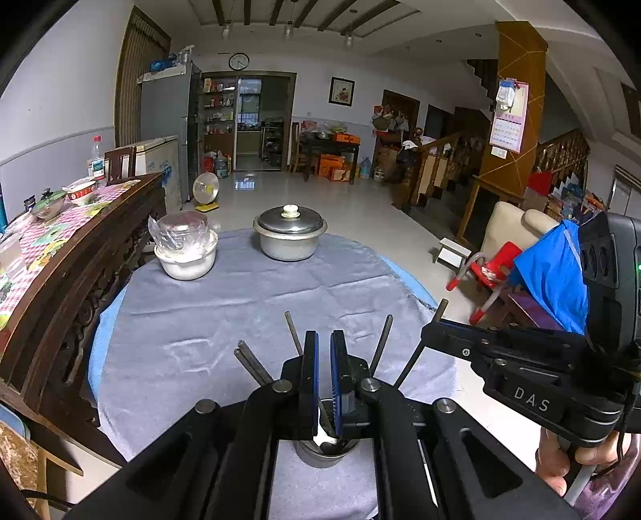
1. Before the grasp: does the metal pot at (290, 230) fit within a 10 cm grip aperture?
no
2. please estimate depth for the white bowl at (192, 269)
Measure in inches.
22.1 in
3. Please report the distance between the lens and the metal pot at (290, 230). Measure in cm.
65.8 cm
